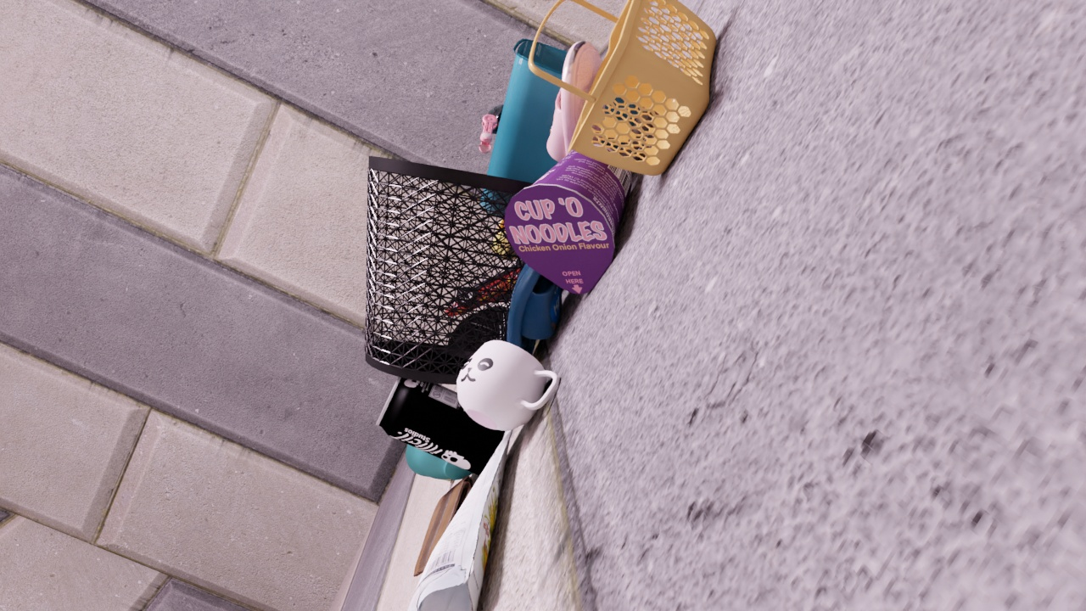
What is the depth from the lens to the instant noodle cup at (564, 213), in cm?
84.5
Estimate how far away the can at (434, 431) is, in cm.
93.8
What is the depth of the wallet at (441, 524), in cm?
99.3
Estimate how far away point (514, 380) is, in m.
0.767
